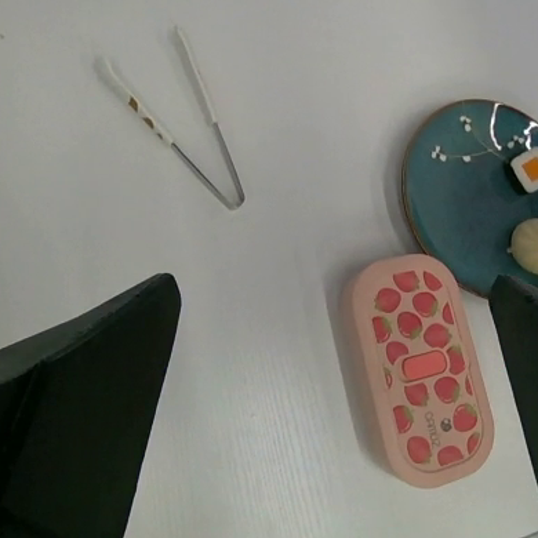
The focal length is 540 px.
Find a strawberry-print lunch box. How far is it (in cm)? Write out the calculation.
Location: (403, 304)
Endpoints: (390, 259), (453, 479)
Size in the image = √((453 - 390)² + (479 - 259)²) = 229 px
Physical size ≈ 18.6 cm
Depth = focal length × physical size / size in the image = 540 × 18.6 / 229 = 43.9 cm
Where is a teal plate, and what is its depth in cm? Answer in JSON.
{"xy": [464, 197], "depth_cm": 55.6}
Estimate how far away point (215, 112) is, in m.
0.502
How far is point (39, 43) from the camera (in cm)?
46.5
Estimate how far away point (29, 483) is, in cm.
7.9
